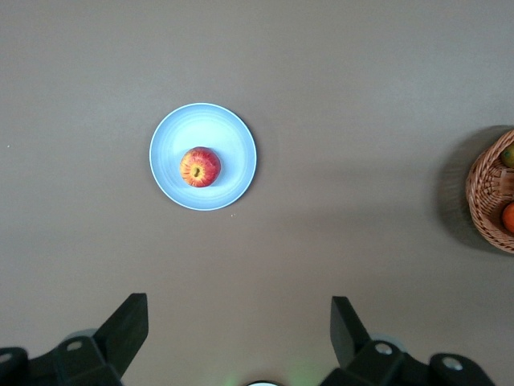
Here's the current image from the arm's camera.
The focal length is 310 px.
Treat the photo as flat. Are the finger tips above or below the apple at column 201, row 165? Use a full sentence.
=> The finger tips appear below the apple at column 201, row 165 in the photo.
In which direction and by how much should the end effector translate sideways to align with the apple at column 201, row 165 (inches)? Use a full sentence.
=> Lining my fingers up with the apple at column 201, row 165 takes a sideways move of 3.6 inches left.
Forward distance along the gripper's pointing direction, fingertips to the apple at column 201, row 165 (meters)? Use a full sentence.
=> Depth-wise, along the approach, the apple at column 201, row 165 lies in front of the fingers by 0.386 meters.
